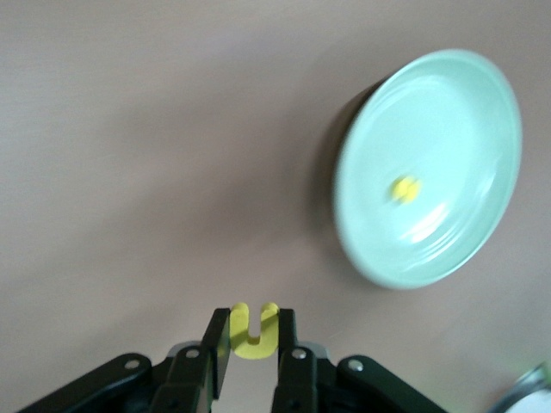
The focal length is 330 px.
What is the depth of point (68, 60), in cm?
18.7
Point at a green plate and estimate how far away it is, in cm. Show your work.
Pixel: (429, 159)
Edges: (372, 279), (482, 58)
Size in pixels = sqrt((482 - 372)^2 + (279 - 58)^2) = 247 px
Actual size ≈ 20.3 cm
Distance from the camera = focal length * actual size / size in pixels = 330 * 20.3 / 247 = 27.1 cm
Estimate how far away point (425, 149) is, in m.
0.293
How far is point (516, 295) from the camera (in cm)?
41.6
